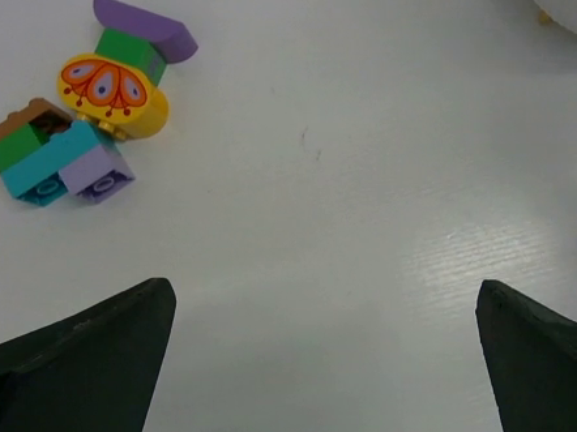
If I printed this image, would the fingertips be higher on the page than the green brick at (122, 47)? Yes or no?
no
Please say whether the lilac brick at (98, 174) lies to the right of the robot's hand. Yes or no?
no
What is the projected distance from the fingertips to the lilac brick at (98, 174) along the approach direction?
around 0.145 metres
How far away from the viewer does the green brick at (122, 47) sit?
around 0.324 metres
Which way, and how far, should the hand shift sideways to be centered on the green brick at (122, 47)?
0.135 metres to the left
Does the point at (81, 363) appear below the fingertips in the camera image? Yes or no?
yes
